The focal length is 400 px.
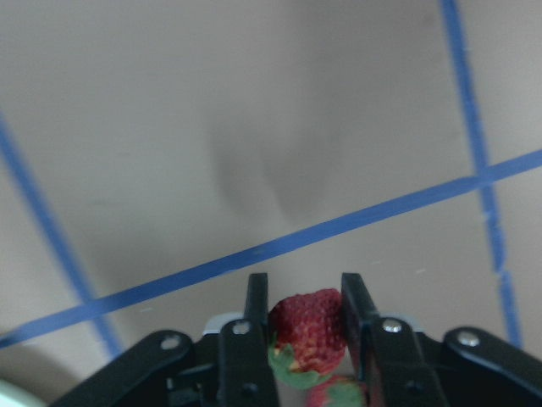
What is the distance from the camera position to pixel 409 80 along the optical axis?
208mm

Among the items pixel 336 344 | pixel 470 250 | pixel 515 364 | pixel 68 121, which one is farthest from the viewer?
pixel 470 250

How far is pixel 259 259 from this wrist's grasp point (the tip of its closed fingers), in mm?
66

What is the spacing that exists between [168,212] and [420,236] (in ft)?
0.47

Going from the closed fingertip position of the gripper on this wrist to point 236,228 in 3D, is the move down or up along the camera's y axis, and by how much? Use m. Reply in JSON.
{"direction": "up", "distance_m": 0.024}

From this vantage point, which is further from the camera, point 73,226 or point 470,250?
point 470,250

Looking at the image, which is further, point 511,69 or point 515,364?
point 511,69

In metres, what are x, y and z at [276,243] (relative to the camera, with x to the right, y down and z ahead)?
(-0.001, 0.023, 0.220)

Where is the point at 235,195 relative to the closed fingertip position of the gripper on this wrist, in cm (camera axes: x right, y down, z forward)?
(-3.4, -4.2, 5.1)

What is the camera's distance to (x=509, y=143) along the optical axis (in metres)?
0.22

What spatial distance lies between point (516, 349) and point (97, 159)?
18.9 cm

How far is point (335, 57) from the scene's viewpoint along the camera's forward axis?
0.20 m

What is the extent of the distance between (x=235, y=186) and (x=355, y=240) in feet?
0.24

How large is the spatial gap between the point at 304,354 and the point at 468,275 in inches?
5.90

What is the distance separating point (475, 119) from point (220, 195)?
0.14 m

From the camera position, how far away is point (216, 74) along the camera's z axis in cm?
19.5

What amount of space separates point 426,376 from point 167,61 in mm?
172

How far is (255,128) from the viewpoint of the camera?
20.4cm

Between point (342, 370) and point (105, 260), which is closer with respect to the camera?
point (105, 260)

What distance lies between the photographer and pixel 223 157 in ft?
0.67

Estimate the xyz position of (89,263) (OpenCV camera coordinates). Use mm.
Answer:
(-100, 32, 210)

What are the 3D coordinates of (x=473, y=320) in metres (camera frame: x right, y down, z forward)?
(0.123, 0.074, 0.248)

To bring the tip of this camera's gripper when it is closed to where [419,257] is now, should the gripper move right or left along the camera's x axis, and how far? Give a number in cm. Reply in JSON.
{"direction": "right", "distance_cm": 7.2}

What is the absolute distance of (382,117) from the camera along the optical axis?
210mm

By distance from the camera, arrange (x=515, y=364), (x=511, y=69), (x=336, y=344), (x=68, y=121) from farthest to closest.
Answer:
(x=511, y=69) → (x=68, y=121) → (x=336, y=344) → (x=515, y=364)

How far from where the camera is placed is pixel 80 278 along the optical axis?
0.21 m

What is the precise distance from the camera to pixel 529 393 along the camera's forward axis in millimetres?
85
